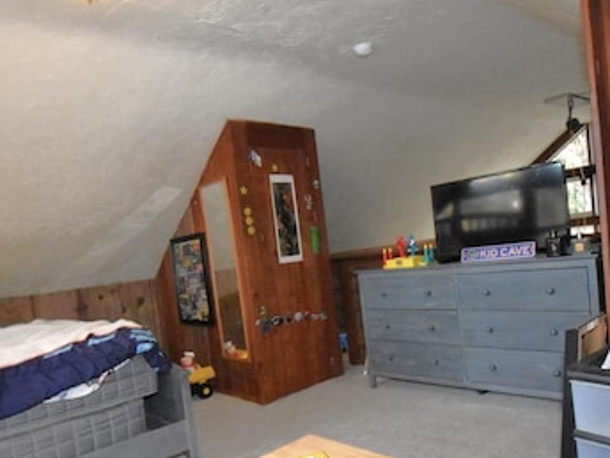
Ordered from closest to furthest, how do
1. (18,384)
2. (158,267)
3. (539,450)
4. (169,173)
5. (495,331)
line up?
1. (18,384)
2. (539,450)
3. (495,331)
4. (169,173)
5. (158,267)

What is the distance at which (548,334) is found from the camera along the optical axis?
2907 mm

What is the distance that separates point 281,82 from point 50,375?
2237 mm

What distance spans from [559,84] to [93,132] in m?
4.07

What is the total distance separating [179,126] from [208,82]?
40 centimetres

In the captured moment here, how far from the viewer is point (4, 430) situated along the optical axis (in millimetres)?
2026

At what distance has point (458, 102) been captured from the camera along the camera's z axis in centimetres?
464

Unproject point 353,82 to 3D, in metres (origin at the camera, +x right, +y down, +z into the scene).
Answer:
(0.34, -1.01, 3.81)

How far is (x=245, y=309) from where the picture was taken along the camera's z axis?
3.74 meters

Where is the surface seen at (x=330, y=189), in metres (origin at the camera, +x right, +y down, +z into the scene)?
(0.23, -0.34, 4.77)

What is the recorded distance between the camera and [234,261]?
376 cm

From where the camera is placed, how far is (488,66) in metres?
4.14

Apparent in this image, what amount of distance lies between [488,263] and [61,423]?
2.43 metres

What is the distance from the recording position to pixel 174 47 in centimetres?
279

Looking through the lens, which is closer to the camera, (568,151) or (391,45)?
(391,45)

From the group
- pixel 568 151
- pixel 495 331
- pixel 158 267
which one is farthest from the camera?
pixel 568 151

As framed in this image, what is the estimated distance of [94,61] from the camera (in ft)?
8.74

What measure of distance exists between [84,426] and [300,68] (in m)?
2.41

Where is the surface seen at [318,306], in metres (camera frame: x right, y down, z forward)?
(0.10, 0.62, 4.11)

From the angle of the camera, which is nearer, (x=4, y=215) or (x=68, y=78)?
(x=68, y=78)

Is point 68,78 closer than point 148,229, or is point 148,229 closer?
point 68,78

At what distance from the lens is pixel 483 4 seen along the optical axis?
3.09 meters

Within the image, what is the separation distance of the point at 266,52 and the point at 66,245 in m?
2.04
